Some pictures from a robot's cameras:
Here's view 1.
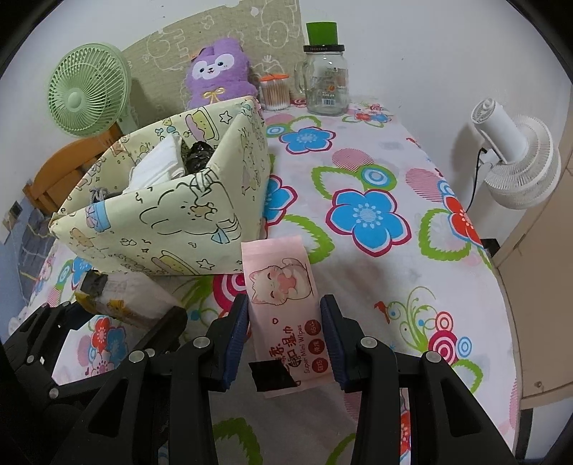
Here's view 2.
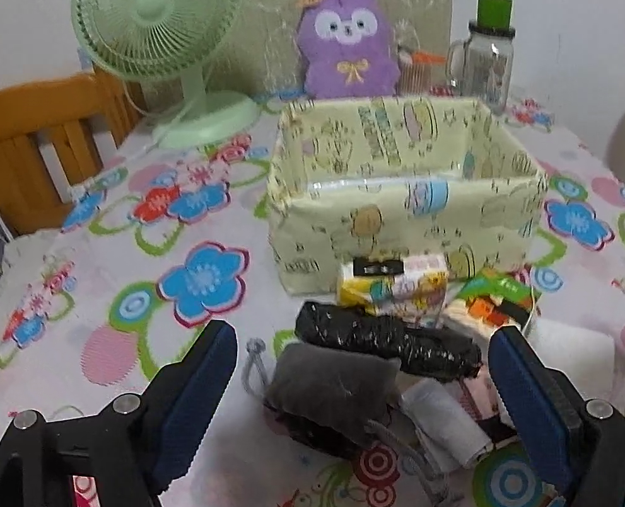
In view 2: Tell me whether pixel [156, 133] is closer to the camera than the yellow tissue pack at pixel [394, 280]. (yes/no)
No.
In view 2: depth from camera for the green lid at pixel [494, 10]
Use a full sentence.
The depth of the green lid at pixel [494, 10] is 42.0 cm.
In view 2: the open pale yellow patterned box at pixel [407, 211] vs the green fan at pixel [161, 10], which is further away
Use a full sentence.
When the open pale yellow patterned box at pixel [407, 211] and the green fan at pixel [161, 10] are compared by camera distance, the farther is the green fan.
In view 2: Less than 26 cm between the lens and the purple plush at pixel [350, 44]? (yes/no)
No.
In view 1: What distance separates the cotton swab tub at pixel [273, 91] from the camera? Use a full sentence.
In camera coordinates, the cotton swab tub at pixel [273, 91] has a depth of 36.7 cm.
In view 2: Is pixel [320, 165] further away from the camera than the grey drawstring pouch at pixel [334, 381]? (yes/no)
Yes.
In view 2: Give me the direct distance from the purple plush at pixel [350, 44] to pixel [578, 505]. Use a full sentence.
The purple plush at pixel [350, 44] and pixel [578, 505] sit about 55.5 cm from each other.
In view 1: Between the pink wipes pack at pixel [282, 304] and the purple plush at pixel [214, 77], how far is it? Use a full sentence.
The pink wipes pack at pixel [282, 304] lies at a distance from the purple plush at pixel [214, 77] of about 42.1 cm.
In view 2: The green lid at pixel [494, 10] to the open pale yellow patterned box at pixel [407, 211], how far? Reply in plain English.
Straight-line distance, the green lid at pixel [494, 10] to the open pale yellow patterned box at pixel [407, 211]: 40.8 cm.
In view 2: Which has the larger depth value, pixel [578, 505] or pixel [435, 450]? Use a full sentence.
For pixel [578, 505] versus pixel [435, 450], the deeper object is pixel [435, 450].
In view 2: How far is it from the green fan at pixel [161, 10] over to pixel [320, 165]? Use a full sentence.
As the crow flies, the green fan at pixel [161, 10] to pixel [320, 165] is 25.7 cm.
